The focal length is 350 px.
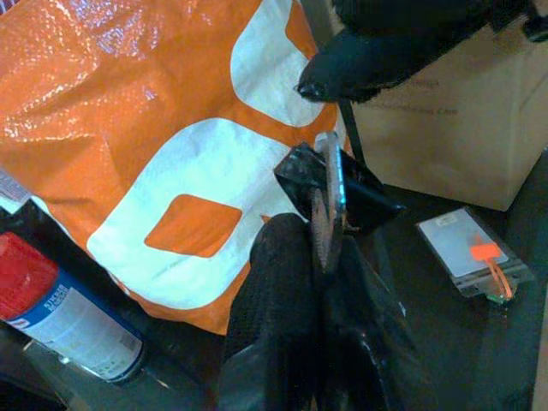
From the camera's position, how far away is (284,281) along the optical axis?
0.07 metres

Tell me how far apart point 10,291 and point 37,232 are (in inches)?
2.20

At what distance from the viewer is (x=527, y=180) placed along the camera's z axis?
39.1 cm

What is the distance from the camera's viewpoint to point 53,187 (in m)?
0.25

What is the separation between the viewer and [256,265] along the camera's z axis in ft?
0.24

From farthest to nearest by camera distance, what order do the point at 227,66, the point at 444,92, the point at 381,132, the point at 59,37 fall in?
the point at 381,132, the point at 444,92, the point at 227,66, the point at 59,37

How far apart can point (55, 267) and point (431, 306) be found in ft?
1.20

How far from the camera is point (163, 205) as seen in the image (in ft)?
0.89

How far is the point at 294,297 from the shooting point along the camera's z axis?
0.06m

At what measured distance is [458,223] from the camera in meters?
0.36

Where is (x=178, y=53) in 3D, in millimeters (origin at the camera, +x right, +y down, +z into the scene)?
(-71, -112, 248)

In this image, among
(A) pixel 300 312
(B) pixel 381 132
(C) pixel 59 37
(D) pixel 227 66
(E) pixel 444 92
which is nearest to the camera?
(A) pixel 300 312

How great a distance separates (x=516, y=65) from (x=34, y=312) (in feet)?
1.55

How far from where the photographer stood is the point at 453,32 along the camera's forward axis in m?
0.10

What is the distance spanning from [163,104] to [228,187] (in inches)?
3.40

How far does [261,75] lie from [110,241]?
18.7 cm

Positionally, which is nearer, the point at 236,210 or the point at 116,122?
the point at 116,122

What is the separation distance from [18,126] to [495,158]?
0.41 meters

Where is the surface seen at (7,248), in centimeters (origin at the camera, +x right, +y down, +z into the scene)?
(-23.6, 3.6, 30.0)

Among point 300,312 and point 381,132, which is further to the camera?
point 381,132

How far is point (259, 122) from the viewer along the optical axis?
0.31m

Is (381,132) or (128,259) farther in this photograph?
(381,132)

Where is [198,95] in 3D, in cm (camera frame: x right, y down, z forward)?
(-6.0, -8.6, 26.4)
